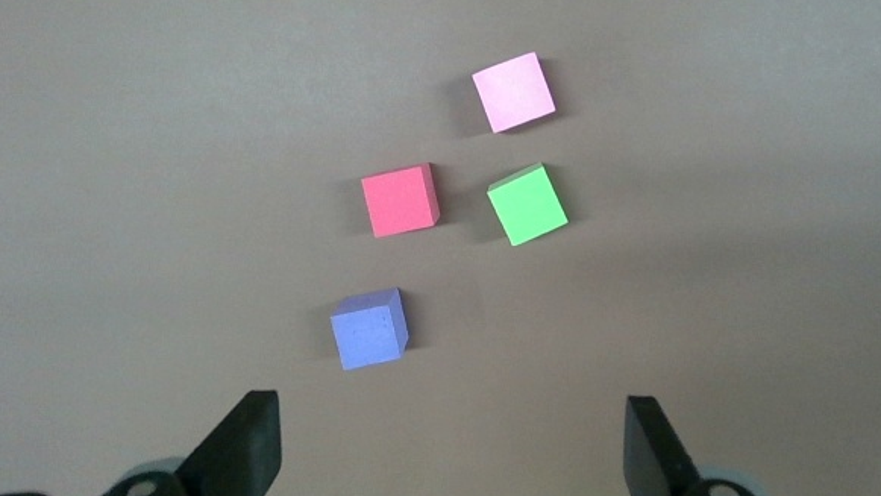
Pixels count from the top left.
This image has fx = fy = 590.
Q: What's the fingertip-to-target distance if the target is the green block at [523, 197]? (in cm) Digits only.
A: 41.8
Q: Are the gripper fingertips closer than 100 cm to the pink block at [402, 204]?
A: yes
